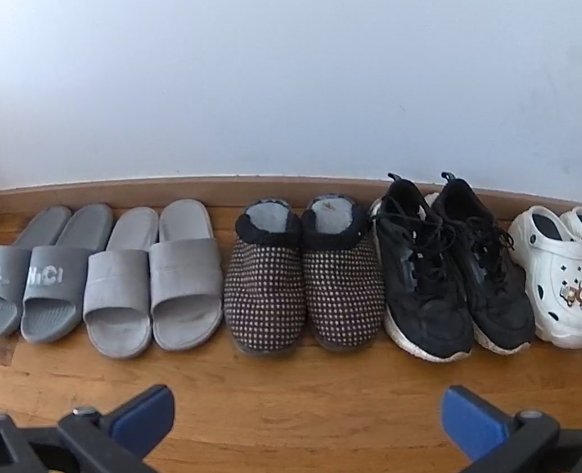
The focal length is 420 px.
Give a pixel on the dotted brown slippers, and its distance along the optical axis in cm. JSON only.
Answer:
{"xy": [310, 274], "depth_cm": 47.7}

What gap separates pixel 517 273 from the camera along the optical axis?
20.55 inches

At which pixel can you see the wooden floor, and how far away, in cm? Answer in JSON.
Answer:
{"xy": [310, 382], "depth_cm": 44.5}

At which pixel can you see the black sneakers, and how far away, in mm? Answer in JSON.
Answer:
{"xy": [450, 269], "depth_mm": 487}

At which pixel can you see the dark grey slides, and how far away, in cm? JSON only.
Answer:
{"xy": [32, 275], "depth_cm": 47.5}

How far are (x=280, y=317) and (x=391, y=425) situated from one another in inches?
6.81

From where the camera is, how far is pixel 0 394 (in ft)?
1.359

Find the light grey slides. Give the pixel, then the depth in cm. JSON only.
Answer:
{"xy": [155, 281], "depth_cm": 48.0}

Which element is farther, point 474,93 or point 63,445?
point 474,93

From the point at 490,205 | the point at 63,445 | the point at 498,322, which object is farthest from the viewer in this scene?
the point at 490,205

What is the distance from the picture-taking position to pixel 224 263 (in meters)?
0.552

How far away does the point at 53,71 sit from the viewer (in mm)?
513

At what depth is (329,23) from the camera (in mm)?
461

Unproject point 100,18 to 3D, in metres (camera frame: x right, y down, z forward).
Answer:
(-0.258, -0.305, 0.462)

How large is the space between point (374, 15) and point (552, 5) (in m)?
0.239

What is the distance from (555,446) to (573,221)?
60.5 cm

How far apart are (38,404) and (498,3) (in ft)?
2.483

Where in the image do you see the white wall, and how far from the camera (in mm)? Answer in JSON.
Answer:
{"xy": [310, 62], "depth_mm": 501}

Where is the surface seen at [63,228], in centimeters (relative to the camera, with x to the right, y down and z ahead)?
(-36.0, -2.2, 58.1)

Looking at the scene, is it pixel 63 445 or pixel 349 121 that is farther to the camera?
pixel 349 121

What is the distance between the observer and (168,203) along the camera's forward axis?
0.628m

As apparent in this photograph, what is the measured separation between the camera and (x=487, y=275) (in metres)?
0.466

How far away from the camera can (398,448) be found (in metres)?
0.389
